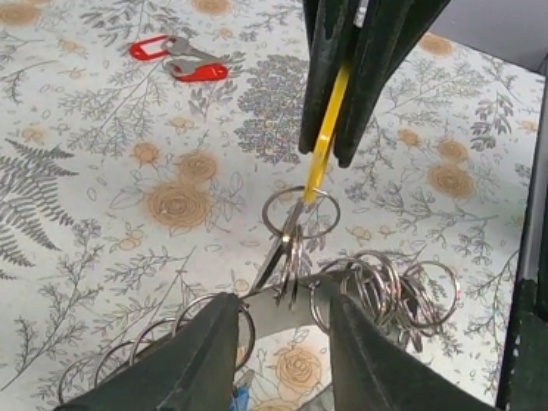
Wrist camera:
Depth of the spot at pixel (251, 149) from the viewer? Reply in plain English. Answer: It's 44.7 cm away.
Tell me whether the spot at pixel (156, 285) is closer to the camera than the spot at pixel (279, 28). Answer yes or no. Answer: Yes
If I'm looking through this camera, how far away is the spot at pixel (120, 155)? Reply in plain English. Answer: It's roughly 41.9 cm from the lens.
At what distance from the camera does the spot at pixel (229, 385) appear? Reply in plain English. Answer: Its depth is about 12.4 cm.
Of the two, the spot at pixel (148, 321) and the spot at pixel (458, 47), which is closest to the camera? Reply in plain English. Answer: The spot at pixel (148, 321) is closest.
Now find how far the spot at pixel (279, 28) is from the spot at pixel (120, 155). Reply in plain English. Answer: 24.3 cm or so.
